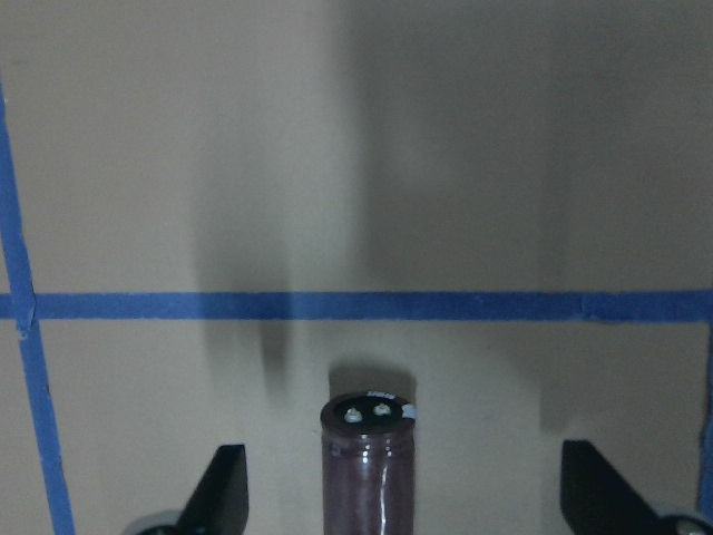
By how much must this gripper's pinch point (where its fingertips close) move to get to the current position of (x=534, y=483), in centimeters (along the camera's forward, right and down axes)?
(1.8, 4.8, 1.7)

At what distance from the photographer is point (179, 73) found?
0.552 ft

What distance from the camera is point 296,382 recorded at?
184 mm

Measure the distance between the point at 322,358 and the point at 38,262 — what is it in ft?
0.363

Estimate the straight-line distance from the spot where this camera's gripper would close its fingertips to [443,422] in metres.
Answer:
0.026

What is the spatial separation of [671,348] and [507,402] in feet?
0.178

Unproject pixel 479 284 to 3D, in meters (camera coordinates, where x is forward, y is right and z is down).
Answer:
(0.168, 0.039, 0.006)

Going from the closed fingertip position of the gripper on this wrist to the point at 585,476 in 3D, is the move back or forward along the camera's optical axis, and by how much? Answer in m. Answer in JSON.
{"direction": "back", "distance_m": 0.031}

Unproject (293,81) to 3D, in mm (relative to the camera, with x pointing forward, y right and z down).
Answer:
(164, -22, -59)

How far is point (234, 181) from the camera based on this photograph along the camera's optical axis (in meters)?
0.175

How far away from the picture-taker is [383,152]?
16.6 centimetres

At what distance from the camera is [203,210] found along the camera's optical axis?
178 millimetres

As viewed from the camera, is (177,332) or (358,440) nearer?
(358,440)

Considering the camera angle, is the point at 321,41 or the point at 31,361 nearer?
the point at 321,41

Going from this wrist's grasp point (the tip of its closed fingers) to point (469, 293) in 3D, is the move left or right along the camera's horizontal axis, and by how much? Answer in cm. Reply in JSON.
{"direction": "right", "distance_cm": 2.4}

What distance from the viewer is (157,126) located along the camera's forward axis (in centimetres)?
17.4

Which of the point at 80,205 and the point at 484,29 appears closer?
the point at 484,29

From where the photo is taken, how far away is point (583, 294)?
16.4 centimetres

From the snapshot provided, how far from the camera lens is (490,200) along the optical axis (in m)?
0.163

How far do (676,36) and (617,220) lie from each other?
0.054 m

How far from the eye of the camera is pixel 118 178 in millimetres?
179

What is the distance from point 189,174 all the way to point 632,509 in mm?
159

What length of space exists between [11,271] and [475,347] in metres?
0.171

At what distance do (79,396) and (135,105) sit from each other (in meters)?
0.110

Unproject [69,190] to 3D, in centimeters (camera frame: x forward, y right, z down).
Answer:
(18.2, -10.3, -2.7)
